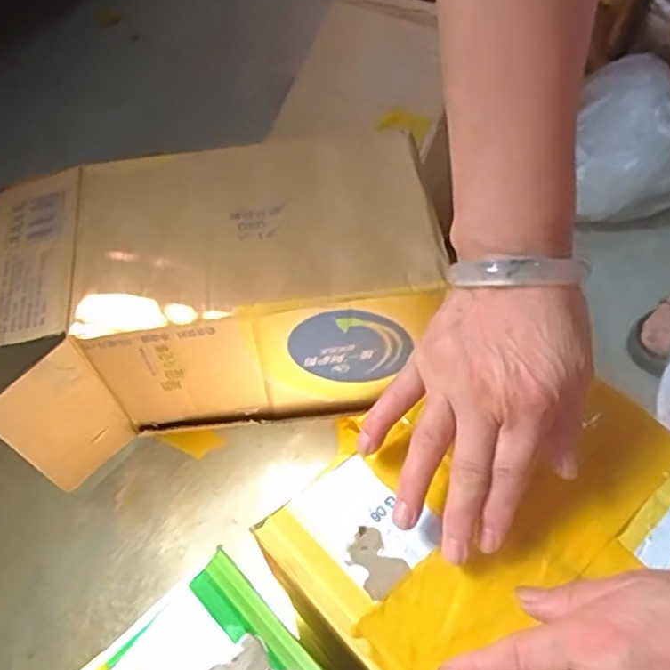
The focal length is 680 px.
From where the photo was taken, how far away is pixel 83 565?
0.687 meters

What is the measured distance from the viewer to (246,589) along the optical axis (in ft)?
1.123

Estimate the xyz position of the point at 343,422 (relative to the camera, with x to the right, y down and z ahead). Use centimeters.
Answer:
(0.8, 9.7, 75.0)

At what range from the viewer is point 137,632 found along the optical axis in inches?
13.12

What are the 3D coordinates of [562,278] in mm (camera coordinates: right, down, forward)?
(111, -28, 340)

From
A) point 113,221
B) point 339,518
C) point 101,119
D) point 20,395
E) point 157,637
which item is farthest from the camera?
point 101,119

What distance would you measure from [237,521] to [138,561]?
10.9 cm

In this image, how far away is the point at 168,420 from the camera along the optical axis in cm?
70.8

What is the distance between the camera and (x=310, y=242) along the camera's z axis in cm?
60.8

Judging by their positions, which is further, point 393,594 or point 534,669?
point 393,594

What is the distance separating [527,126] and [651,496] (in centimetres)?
20.9

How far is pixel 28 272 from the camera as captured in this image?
60.7 cm

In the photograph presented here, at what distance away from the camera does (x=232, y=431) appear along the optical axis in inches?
29.56

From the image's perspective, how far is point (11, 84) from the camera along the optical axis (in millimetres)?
1171

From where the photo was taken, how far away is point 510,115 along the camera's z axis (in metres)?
0.322

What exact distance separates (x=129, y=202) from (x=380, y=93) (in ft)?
1.023

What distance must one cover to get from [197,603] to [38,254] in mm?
407

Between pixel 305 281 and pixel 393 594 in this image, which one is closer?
pixel 393 594

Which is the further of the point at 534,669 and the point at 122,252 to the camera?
the point at 122,252

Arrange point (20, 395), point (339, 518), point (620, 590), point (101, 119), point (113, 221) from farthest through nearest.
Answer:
1. point (101, 119)
2. point (113, 221)
3. point (20, 395)
4. point (339, 518)
5. point (620, 590)

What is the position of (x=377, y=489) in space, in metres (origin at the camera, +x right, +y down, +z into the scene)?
(0.023, 0.086, 0.373)

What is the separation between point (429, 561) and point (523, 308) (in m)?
0.139

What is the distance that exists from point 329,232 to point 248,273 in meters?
0.083
